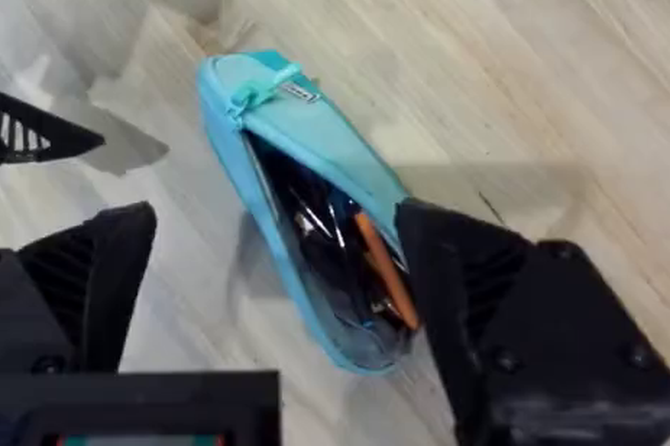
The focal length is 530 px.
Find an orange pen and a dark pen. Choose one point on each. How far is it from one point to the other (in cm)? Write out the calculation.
Orange pen: at (382, 272), depth ≈ 34.1 cm
Dark pen: at (317, 220), depth ≈ 35.3 cm
Difference in the image plane ≈ 5.2 cm
Depth difference = 35.3 − 34.1 = 1.2 cm
Total distance = √(difference in the image plane² + depth difference²) = √(5.2² + 1.2²) = 5.3 cm
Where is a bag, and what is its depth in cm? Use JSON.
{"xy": [294, 142], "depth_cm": 29.8}
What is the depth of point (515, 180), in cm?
36.9
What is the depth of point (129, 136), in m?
0.420
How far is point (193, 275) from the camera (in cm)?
41.1
